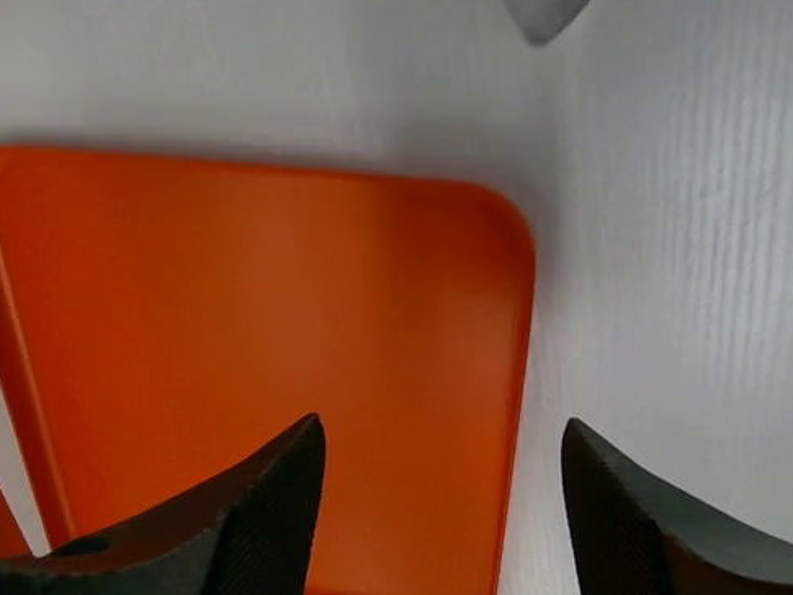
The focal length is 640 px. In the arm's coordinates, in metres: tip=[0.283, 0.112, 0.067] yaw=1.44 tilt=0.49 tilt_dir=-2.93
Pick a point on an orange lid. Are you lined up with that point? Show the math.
Orange lid: at (177, 308)
Going straight down, the gripper lands at: (476, 343)
Gap right in the picture ≈ -0.100 m
Gap up in the picture ≈ 0.006 m
Picture right, in the arm's axes = (cos(yaw), sin(yaw)) = (cos(1.44), sin(1.44)) = (0.130, 0.991)
Picture up, in the arm's axes = (-sin(yaw), cos(yaw)) = (-0.991, 0.130)
Move = gap right × picture right + gap up × picture up = -0.100 × (0.130, 0.991) + 0.006 × (-0.991, 0.130) = (-0.019, -0.098) m
Goal = tip + move = (0.283, 0.112) + (-0.019, -0.098) = (0.264, 0.014) m
Distance to move = √((-0.019)² + (-0.098)²) = 0.100 m
Lined up (within 0.02 m)? 0.100 ≥ 0.02, so no
